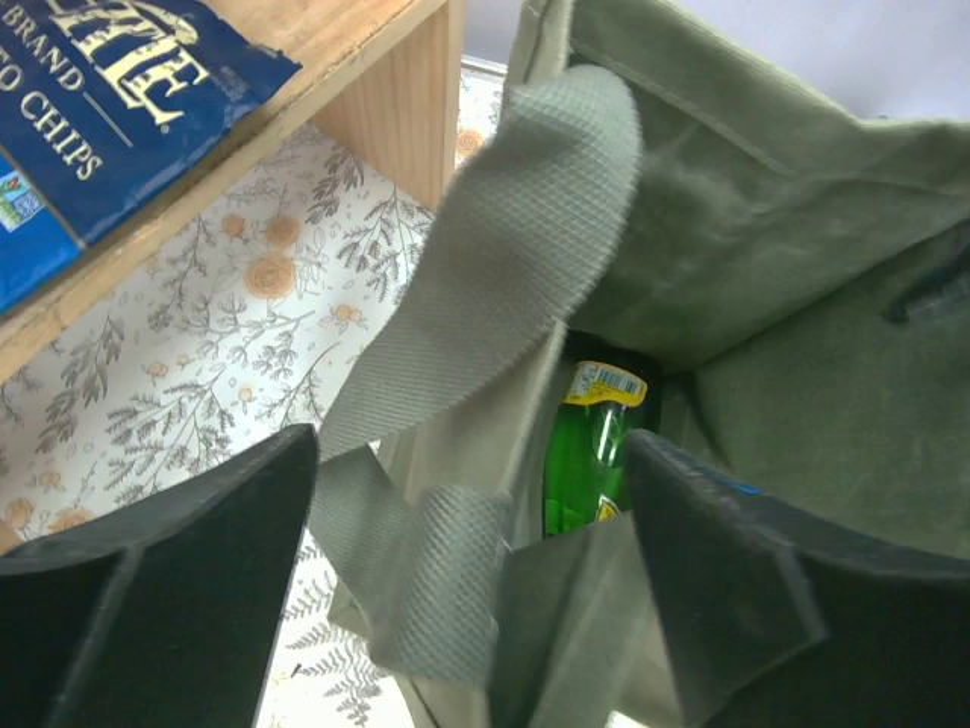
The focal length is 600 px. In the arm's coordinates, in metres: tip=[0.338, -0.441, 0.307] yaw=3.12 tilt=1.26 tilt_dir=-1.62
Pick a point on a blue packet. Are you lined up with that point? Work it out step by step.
Blue packet: at (123, 90)
Spot straight below the gripper: (440, 547)
Gap right in the picture ~ -0.130 m
Gap up in the picture ~ 0.140 m
Picture right, in the arm's axes = (cos(yaw), sin(yaw)) = (cos(3.12), sin(3.12)) = (-1.000, 0.022)
Picture up, in the arm's axes = (-sin(yaw), cos(yaw)) = (-0.022, -1.000)
Move = gap right * picture right + gap up * picture up = -0.130 * (-1.000, 0.022) + 0.140 * (-0.022, -1.000) = (0.127, -0.143) m
Goal = tip + move = (0.338, -0.441) + (0.127, -0.143) = (0.465, -0.584) m
Length of the move = sqrt(0.127**2 + (-0.143)**2) = 0.191 m
Lined up (within 0.02 m)? 0.191 >= 0.02, so no
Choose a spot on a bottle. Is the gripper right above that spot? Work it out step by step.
Bottle: at (611, 401)
Spot straight below the gripper: (440, 547)
Gap right in the picture ~ 0.104 m
Gap up in the picture ~ 0.083 m
Picture right, in the arm's axes = (cos(yaw), sin(yaw)) = (cos(3.12), sin(3.12)) = (-1.000, 0.022)
Picture up, in the arm's axes = (-sin(yaw), cos(yaw)) = (-0.022, -1.000)
Move = gap right * picture right + gap up * picture up = 0.104 * (-1.000, 0.022) + 0.083 * (-0.022, -1.000) = (-0.106, -0.081) m
Goal = tip + move = (0.338, -0.441) + (-0.106, -0.081) = (0.232, -0.522) m
Length of the move = sqrt((-0.106)**2 + (-0.081)**2) = 0.133 m
Lined up (within 0.02 m)? 0.133 >= 0.02, so no
